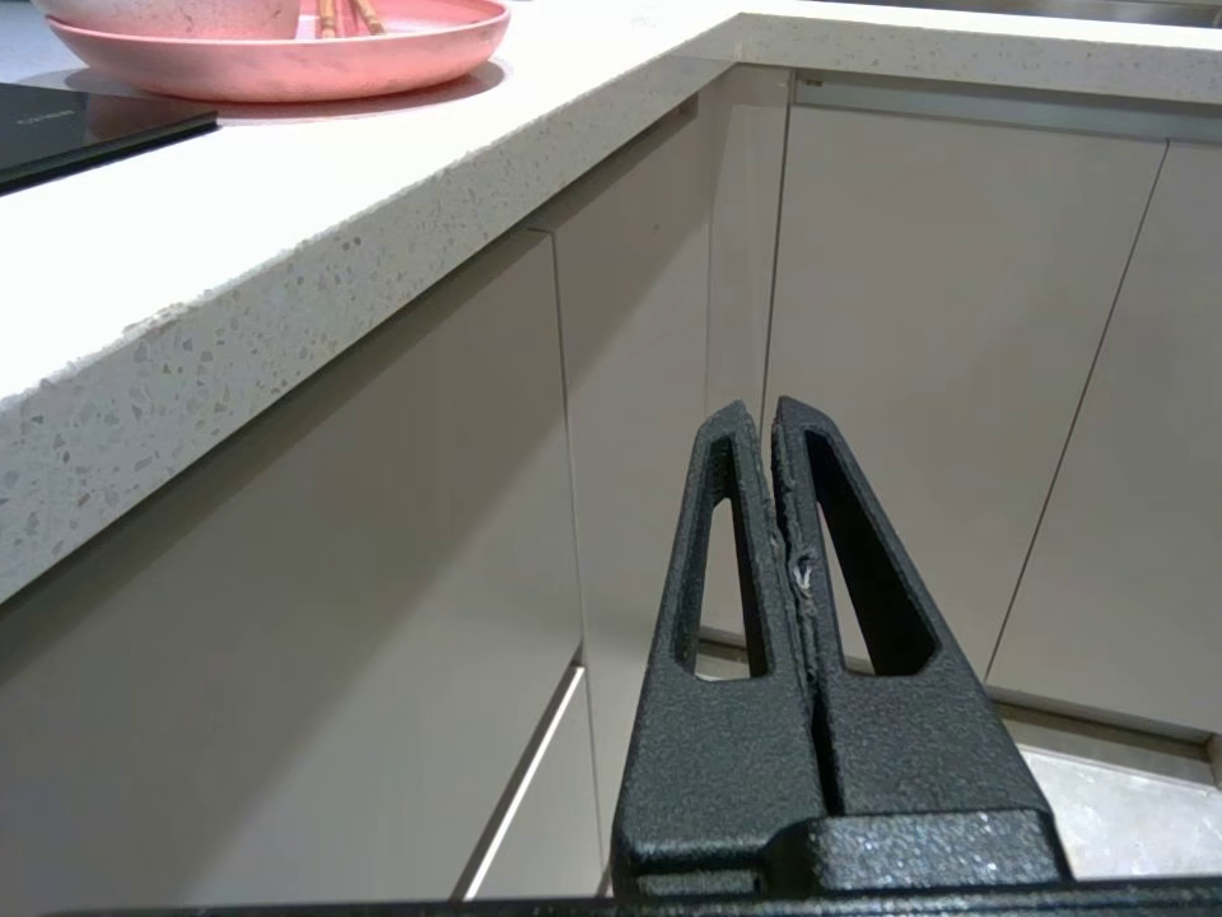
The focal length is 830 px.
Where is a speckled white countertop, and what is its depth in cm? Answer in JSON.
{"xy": [140, 320], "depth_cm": 18.2}
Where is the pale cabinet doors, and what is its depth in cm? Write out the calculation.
Location: (943, 381)
Edges: (771, 307), (1077, 411)
Apparent size = sqrt((1077 - 771)^2 + (411 - 307)^2) = 323 px
Real size ≈ 31.7 cm
Distance from the camera = focal length * real size / apparent size = 830 * 31.7 / 323 = 81.5 cm
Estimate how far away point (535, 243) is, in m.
0.42
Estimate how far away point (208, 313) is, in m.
0.20
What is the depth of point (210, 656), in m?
0.25
